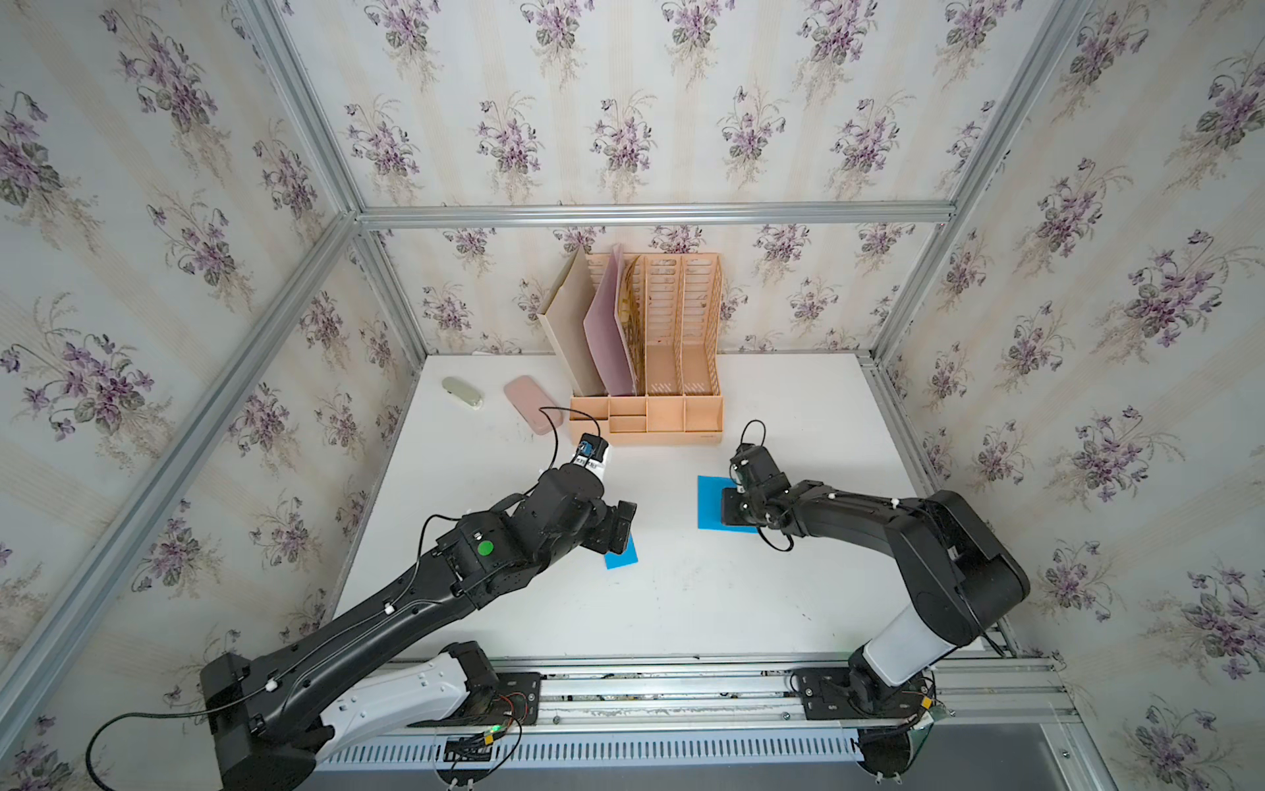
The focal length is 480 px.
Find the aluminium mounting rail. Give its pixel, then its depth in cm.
(667, 695), 76.5 cm
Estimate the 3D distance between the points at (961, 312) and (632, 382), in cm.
70.2
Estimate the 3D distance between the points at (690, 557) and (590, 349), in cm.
43.5
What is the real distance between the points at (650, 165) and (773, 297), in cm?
43.7
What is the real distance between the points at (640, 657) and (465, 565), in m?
0.47
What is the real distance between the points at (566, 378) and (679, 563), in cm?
43.3
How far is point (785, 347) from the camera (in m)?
1.26
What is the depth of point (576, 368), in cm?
98.3
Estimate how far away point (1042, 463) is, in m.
0.81
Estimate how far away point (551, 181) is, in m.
0.95
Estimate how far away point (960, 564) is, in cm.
48.8
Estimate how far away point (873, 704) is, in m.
0.66
